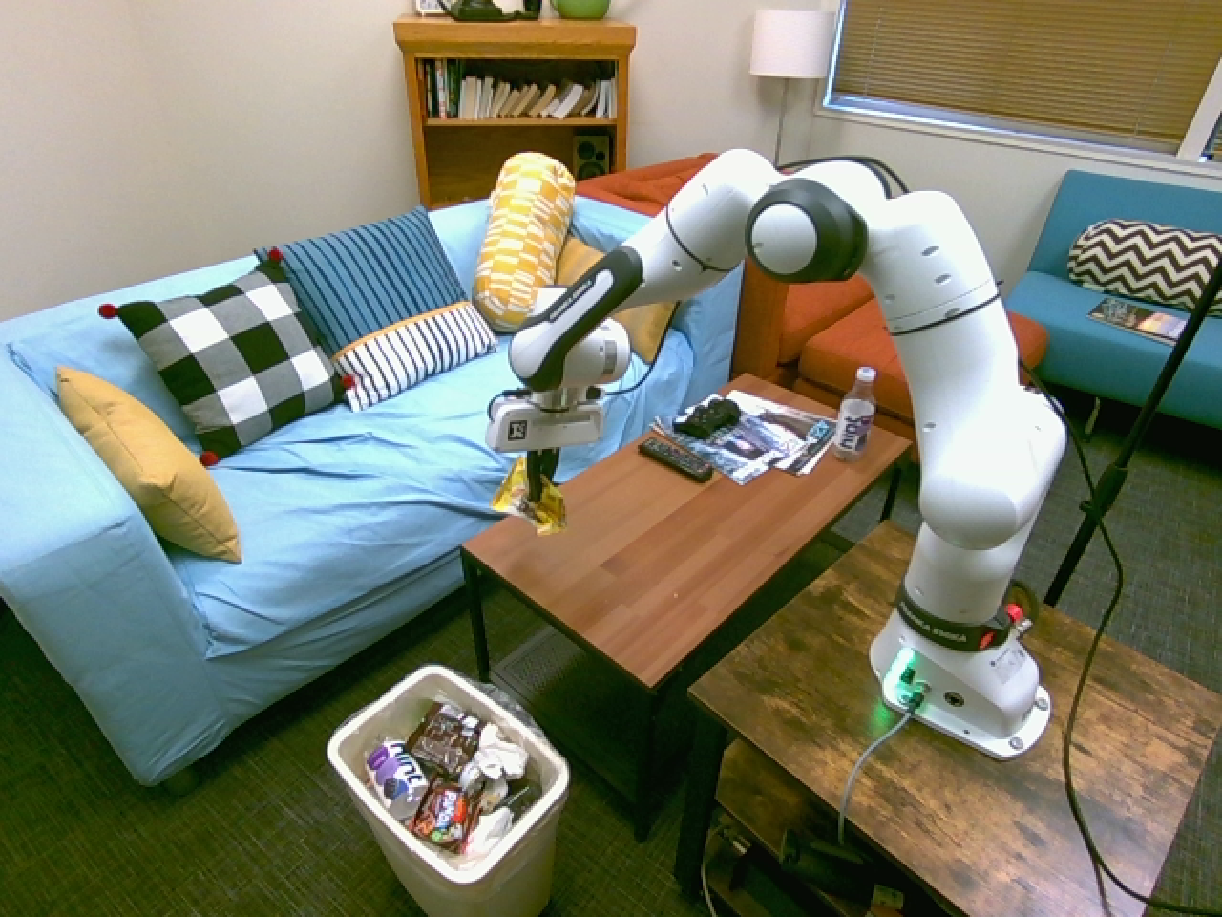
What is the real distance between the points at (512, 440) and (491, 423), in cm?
4.1
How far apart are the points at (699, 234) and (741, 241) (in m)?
0.05
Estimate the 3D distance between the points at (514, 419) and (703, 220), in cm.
43.6
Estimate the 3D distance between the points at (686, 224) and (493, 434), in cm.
44.4
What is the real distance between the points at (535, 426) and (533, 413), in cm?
2.3
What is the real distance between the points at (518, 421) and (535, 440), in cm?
4.6
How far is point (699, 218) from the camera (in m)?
0.85
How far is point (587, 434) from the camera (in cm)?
123.6
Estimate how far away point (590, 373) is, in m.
1.04
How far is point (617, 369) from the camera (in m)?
1.08
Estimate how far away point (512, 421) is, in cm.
114.4
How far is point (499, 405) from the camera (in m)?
1.14
